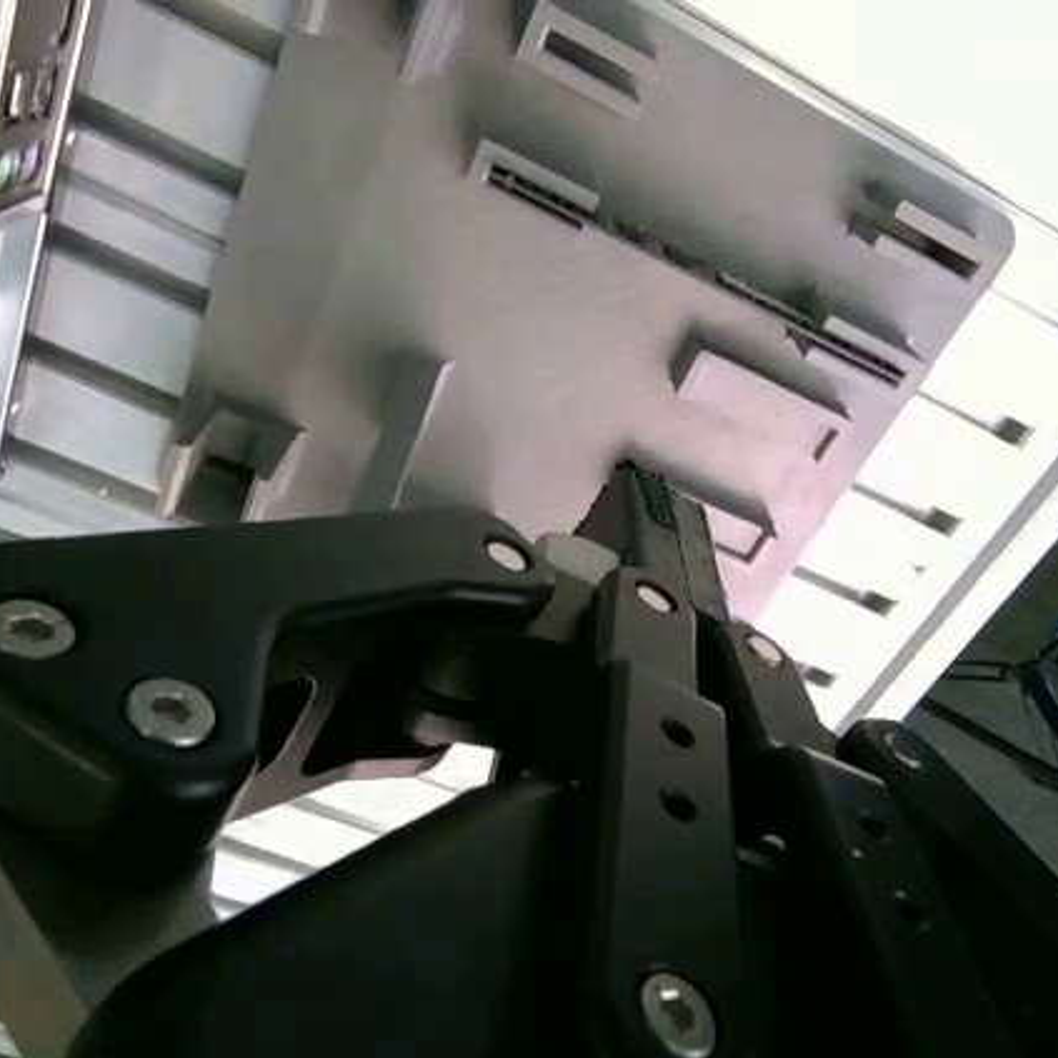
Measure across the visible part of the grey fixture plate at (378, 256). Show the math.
Actual size ≈ 22.2 cm
Edge pixels: (237, 215), (936, 354)
Size in pixels = √((936 − 237)² + (354 − 215)²) = 713 px
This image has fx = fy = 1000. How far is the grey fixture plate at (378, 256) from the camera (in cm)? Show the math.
Depth = focal length × actual size ÷ size in pixels = 1000 × 22.2 ÷ 713 = 31.1 cm
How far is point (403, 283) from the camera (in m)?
0.307
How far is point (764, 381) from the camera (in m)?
0.310
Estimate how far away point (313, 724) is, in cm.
10.3
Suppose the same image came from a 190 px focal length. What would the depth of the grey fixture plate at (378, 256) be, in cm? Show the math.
Depth = focal length × actual size ÷ size in pixels = 190 × 22.2 ÷ 713 = 5.9 cm
